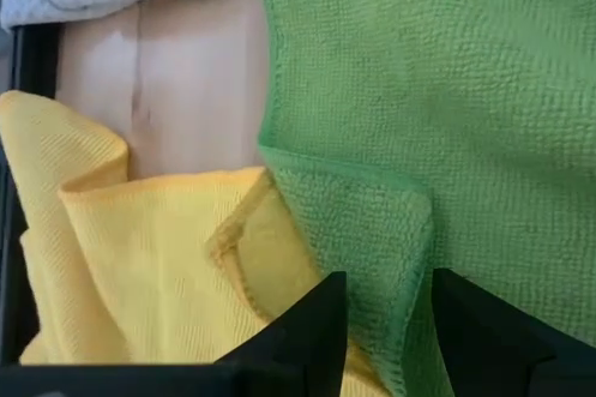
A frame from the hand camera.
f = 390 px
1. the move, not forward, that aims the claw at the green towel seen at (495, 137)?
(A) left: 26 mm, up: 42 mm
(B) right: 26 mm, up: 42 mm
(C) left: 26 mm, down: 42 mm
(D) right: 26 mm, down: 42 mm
B
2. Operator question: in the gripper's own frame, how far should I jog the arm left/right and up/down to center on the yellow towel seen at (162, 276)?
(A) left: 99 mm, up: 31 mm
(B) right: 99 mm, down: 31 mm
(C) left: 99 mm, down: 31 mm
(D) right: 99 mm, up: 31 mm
C
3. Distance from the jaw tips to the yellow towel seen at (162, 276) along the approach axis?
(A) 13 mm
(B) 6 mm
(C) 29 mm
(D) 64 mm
D
